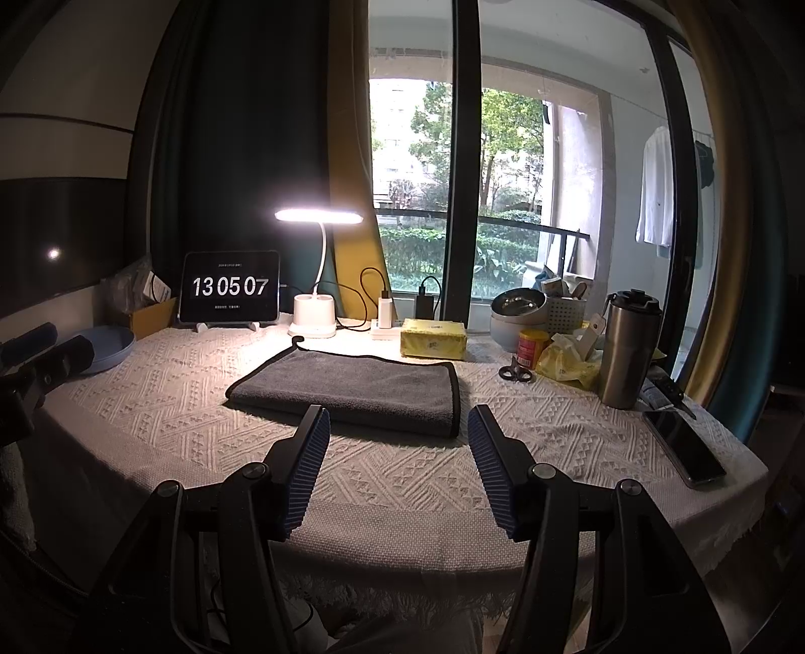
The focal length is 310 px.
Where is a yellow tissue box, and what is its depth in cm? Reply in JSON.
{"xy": [434, 339], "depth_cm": 55.9}
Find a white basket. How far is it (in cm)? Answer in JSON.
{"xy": [566, 312], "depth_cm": 59.7}
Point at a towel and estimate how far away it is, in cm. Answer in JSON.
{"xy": [373, 391], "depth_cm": 41.5}
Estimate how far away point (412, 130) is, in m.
1.801
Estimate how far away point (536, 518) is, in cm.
6.2
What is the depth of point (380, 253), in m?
0.663
